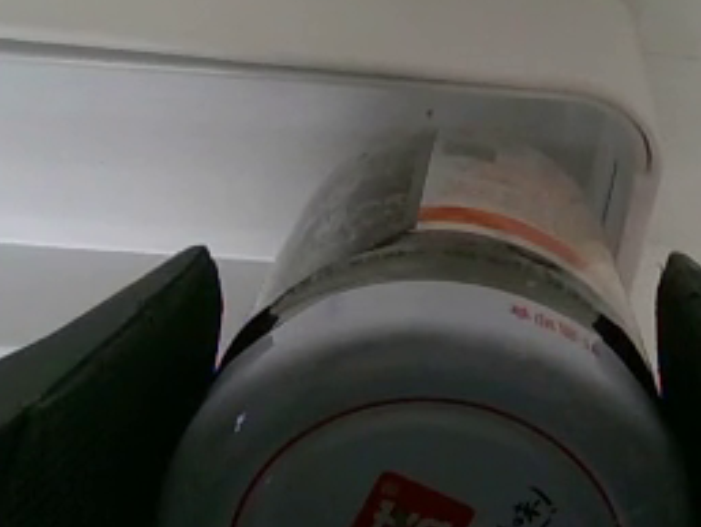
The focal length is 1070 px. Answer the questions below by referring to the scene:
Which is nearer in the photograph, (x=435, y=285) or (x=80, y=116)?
(x=435, y=285)

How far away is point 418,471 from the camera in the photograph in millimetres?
113

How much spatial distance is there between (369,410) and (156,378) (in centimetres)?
2.9

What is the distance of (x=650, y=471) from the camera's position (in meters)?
0.111

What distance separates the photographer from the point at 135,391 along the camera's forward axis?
12.0 centimetres

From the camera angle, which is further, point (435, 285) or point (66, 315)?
point (66, 315)

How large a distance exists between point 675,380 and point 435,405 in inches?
1.57

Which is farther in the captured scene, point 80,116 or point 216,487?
point 80,116

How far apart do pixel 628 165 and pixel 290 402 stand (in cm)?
9.8

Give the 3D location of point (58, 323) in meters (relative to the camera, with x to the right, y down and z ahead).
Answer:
(-0.066, 0.013, 0.257)

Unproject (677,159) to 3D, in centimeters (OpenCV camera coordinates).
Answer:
(7.4, -2.3, 23.4)

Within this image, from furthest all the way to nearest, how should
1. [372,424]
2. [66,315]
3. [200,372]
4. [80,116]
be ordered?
[66,315]
[80,116]
[200,372]
[372,424]

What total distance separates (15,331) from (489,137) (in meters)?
0.124

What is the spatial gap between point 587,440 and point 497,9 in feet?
0.346

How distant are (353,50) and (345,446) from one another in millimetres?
89

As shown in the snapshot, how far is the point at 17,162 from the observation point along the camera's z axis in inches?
9.70

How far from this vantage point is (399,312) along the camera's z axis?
4.41 inches

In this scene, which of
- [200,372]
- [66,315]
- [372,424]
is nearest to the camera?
[372,424]

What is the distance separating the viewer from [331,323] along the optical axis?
0.114 metres

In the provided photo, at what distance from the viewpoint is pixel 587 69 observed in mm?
181

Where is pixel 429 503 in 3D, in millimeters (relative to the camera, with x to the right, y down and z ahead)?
(9, 25, 113)

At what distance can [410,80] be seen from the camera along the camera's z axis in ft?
0.589

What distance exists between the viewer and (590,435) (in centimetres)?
11.0
